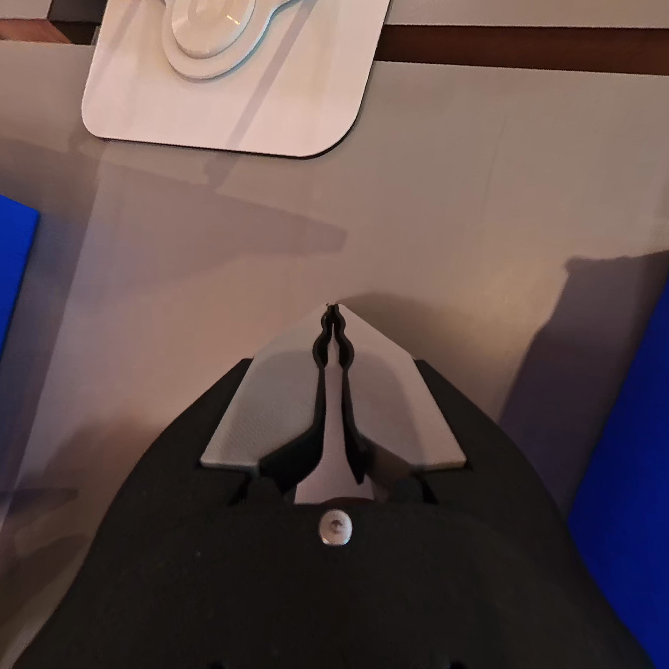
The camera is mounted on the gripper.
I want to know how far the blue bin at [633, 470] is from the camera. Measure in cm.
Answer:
9.7 centimeters
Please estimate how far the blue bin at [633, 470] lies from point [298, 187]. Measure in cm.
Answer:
19.7 centimeters
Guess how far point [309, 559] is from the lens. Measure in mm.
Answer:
46 millimeters
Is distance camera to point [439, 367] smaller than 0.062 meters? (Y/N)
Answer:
N
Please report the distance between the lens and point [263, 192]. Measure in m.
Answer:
0.174 meters
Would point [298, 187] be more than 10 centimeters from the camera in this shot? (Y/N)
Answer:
Y
